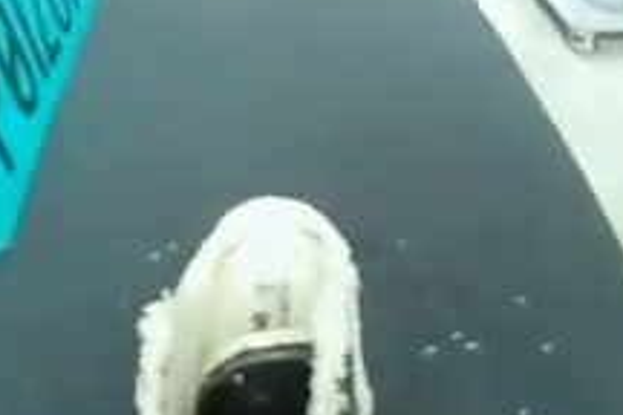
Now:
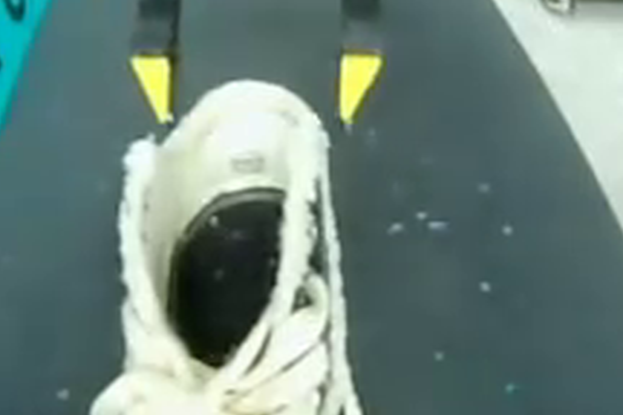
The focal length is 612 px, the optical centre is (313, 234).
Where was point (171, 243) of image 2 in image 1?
[194, 393]
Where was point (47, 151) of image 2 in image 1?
[65, 259]
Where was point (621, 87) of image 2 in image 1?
out of view
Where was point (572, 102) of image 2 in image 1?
[601, 145]
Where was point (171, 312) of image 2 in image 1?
out of view
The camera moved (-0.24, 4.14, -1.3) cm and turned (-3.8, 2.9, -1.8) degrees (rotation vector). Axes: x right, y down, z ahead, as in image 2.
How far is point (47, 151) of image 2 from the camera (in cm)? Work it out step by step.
In image 1: (65, 259)
Lens distortion: too large to triangulate
Estimated depth ≈ 37.8 cm
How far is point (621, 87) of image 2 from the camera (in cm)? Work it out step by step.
In image 1: out of view, so can't triangulate
Estimated depth ≈ 146.1 cm
